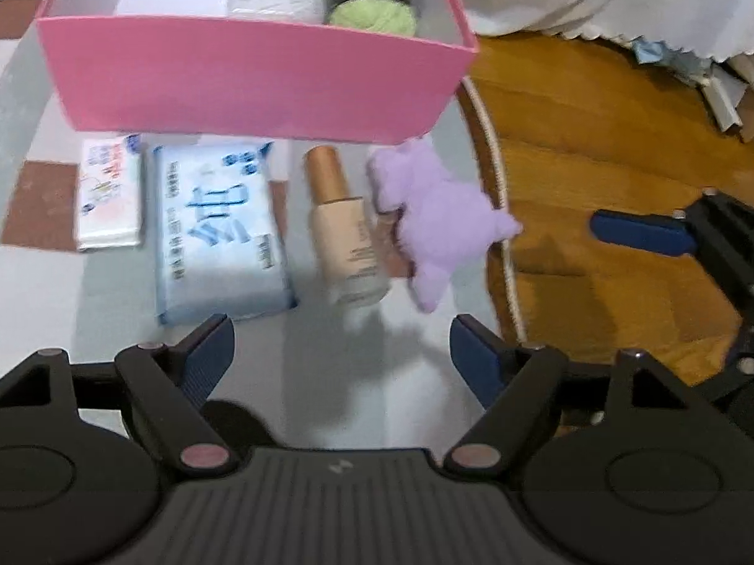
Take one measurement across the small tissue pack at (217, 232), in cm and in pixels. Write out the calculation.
Physical size ≈ 7.4 cm
Edges: (159, 235), (276, 229)
Size in pixels = sqrt((276 - 159)^2 + (235 - 229)^2) = 117 px
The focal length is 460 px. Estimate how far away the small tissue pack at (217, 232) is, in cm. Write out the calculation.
Depth = focal length * physical size / size in pixels = 460 * 7.4 / 117 = 29.1 cm
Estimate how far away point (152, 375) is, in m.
0.08
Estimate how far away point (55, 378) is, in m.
0.07
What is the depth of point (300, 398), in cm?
25.8
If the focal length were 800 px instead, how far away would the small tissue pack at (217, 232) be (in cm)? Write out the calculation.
Depth = focal length * physical size / size in pixels = 800 * 7.4 / 117 = 50.6 cm
